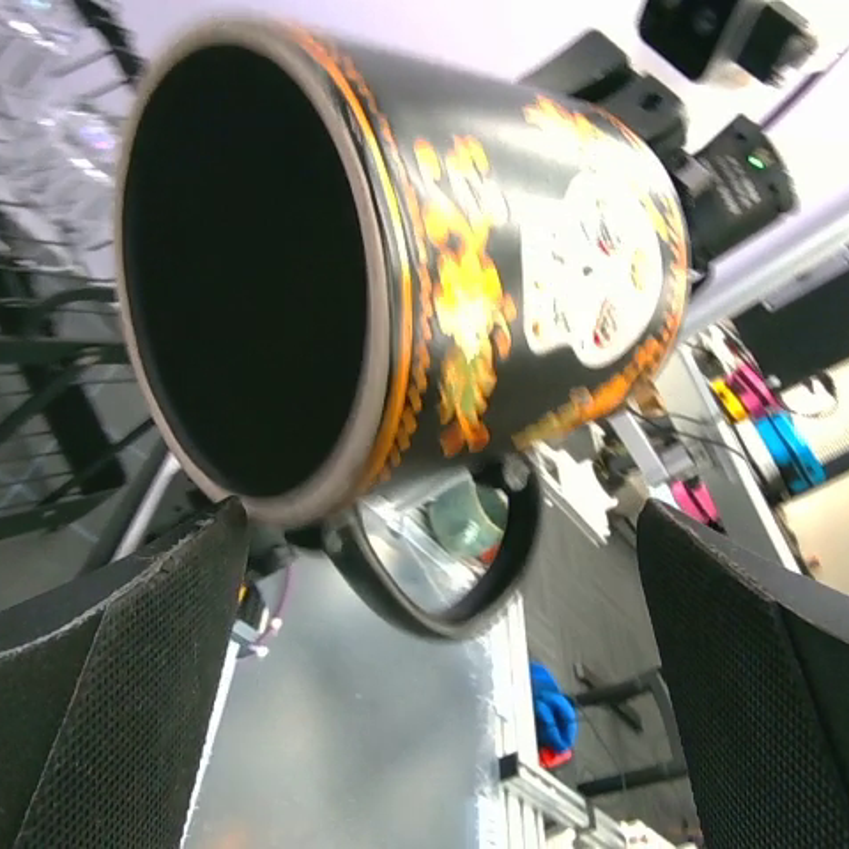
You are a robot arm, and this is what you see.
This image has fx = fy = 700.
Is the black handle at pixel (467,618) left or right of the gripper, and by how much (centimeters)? Estimate: 0.7 centimetres to the right.
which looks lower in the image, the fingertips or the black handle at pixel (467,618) The black handle at pixel (467,618) is lower in the image.
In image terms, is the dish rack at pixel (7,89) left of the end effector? Yes
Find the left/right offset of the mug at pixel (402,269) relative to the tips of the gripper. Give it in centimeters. Just about 0.6 centimetres to the left.
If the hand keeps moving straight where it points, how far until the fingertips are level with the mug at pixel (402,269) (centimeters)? I'd say 1.5 centimetres.
